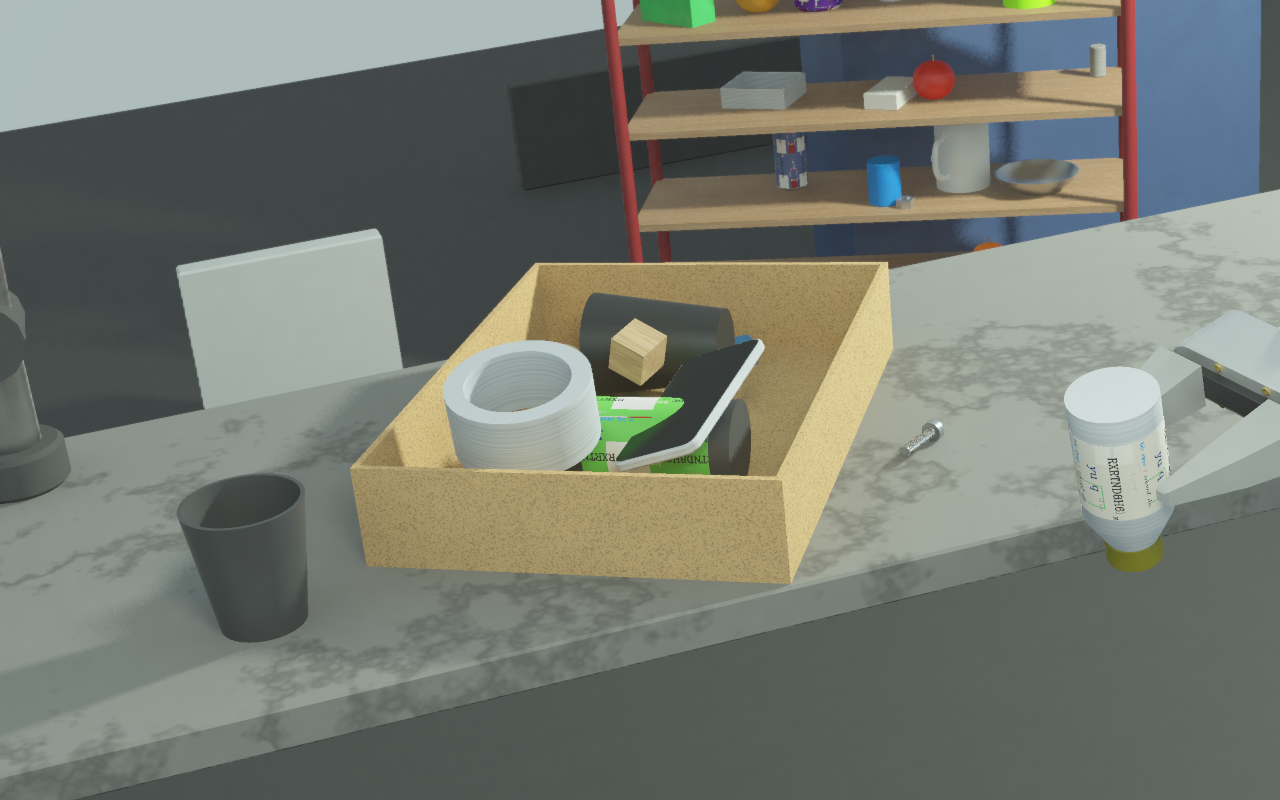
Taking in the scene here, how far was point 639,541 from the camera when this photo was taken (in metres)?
1.392

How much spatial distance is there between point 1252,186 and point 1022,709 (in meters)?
1.594

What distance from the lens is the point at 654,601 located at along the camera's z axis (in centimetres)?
137.1

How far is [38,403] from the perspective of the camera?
3.812 meters

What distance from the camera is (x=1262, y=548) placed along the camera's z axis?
2.850 m

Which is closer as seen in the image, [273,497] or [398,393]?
[273,497]

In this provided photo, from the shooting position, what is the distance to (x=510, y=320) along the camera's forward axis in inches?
67.36

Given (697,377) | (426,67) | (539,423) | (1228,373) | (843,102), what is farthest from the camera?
(426,67)

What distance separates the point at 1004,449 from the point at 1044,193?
6.064ft

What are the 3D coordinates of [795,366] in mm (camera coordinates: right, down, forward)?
(125, -27, 1701)

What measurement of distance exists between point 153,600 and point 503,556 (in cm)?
24.4

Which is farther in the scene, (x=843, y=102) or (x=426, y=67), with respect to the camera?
(x=426, y=67)

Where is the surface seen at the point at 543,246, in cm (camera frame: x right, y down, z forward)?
(-19.8, -31.5, 432.7)

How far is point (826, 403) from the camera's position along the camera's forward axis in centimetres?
147.3

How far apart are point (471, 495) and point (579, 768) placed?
117.8 centimetres

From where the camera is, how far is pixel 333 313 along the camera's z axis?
11.182 ft

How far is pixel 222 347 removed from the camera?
3375 mm

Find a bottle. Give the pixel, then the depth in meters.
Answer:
(1120, 462), 1.054 meters

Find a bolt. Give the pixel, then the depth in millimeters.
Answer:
(927,434), 1539 millimeters
